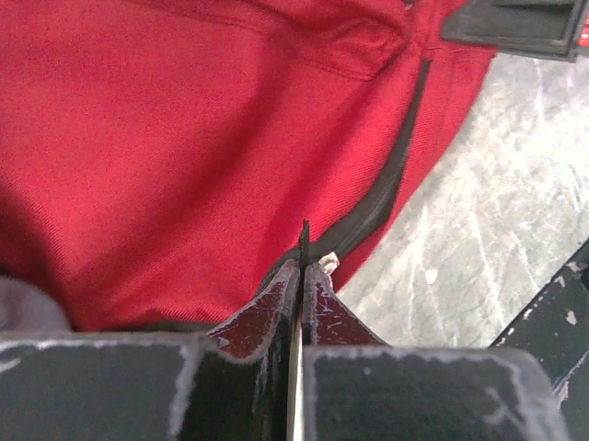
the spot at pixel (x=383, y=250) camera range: 28 cm
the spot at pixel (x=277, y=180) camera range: 24 cm
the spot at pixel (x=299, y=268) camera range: 14 cm
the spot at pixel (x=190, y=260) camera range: 22 cm
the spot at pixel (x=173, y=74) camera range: 21 cm
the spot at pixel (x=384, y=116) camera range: 24 cm
